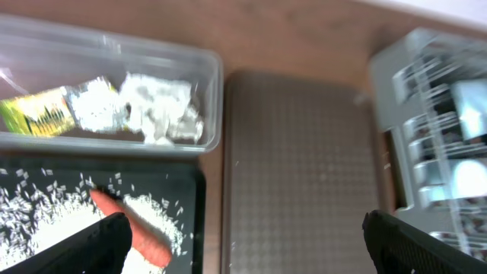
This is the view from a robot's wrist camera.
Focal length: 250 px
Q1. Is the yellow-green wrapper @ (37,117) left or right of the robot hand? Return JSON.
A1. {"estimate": "left"}

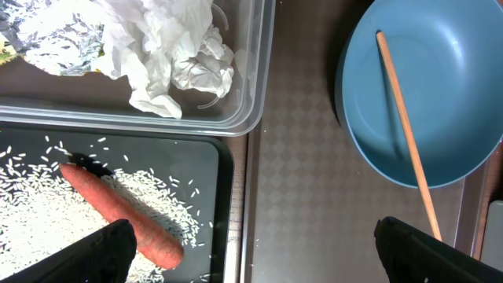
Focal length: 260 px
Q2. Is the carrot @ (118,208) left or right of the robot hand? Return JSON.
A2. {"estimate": "left"}

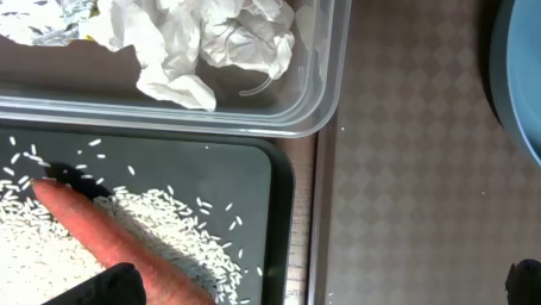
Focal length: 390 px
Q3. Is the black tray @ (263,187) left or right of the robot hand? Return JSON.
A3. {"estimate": "left"}

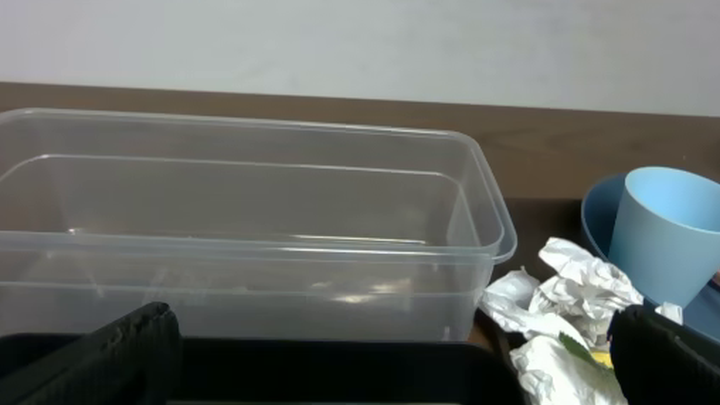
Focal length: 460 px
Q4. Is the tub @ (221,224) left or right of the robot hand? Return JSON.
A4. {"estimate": "left"}

